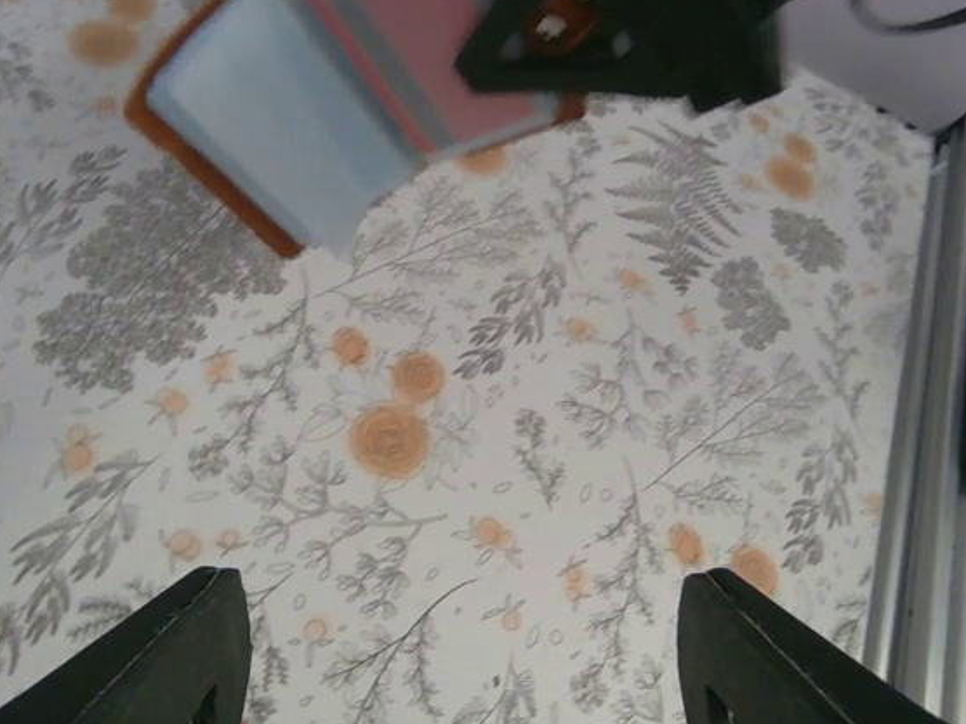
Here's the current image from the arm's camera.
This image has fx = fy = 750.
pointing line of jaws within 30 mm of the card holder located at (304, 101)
No
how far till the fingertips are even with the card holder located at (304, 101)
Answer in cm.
22.7
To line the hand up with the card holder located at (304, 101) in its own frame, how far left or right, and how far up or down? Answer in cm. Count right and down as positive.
[-6.2, -3.2]
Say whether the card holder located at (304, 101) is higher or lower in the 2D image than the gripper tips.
Higher
